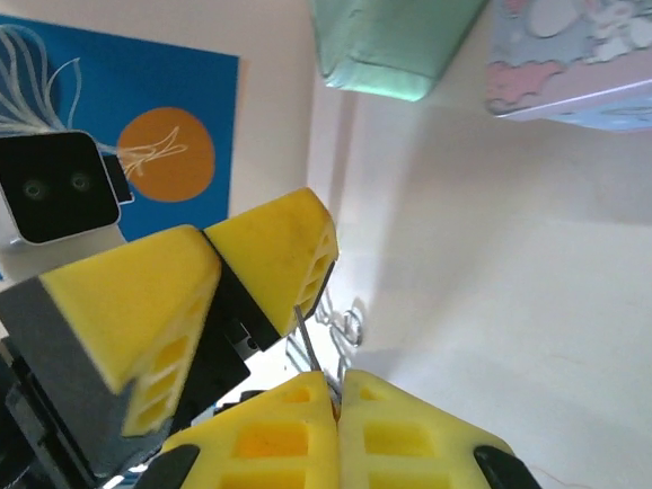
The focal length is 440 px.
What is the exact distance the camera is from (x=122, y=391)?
0.103 m

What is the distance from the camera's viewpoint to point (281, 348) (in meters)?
0.851

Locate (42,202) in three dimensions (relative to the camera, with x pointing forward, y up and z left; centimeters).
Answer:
(16.8, 1.6, 10.8)

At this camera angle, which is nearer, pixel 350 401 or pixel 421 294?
pixel 350 401

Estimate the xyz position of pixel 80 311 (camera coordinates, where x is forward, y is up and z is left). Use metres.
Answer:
(0.103, -0.016, 0.057)

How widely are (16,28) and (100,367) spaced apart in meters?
0.810

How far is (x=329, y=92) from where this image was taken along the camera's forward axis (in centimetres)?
68.7

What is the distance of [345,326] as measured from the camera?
0.563 metres

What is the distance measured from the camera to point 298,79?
32.02 inches

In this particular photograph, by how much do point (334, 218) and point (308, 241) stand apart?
47.5 cm

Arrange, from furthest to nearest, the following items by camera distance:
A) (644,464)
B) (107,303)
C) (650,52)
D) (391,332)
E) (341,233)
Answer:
1. (341,233)
2. (391,332)
3. (644,464)
4. (650,52)
5. (107,303)

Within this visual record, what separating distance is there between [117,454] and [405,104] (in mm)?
401

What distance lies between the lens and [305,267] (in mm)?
168

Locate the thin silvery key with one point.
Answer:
[307,339]

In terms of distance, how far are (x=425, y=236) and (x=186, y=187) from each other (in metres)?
0.514

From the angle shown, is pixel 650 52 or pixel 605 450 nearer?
pixel 650 52

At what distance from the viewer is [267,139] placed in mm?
805

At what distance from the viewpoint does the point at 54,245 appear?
17.1cm
